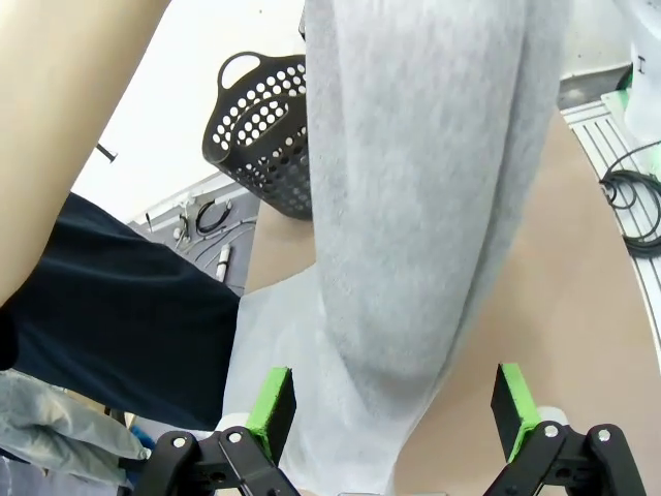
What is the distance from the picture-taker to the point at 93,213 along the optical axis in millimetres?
519

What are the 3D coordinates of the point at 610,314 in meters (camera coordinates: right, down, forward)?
(0.319, 0.070, 0.335)

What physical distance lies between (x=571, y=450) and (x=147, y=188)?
1292 mm

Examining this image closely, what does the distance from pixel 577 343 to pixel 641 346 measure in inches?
3.20

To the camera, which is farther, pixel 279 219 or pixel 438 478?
pixel 279 219

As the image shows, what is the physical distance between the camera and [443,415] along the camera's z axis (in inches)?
14.96

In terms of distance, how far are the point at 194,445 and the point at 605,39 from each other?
7.219 feet

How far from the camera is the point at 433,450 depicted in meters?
0.365

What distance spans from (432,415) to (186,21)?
6.147 feet

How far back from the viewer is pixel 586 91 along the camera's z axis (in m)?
1.492

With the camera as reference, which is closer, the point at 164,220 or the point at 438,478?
the point at 438,478

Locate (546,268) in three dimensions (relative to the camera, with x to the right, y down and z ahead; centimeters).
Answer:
(26.5, 1.8, 40.3)

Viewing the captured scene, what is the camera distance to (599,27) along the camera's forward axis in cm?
124.5

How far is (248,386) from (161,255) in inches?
10.77

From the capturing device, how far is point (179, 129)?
1.257 metres

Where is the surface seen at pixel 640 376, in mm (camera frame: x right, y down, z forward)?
(334, 133, 284)

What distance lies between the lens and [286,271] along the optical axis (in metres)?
0.609

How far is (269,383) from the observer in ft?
0.380

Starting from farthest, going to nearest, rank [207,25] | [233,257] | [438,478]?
1. [233,257]
2. [207,25]
3. [438,478]

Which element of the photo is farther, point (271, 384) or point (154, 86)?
point (154, 86)

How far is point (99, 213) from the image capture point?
0.532 metres

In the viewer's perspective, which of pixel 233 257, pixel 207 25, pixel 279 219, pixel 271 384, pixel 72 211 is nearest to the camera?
pixel 271 384

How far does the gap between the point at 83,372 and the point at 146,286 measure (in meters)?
0.164
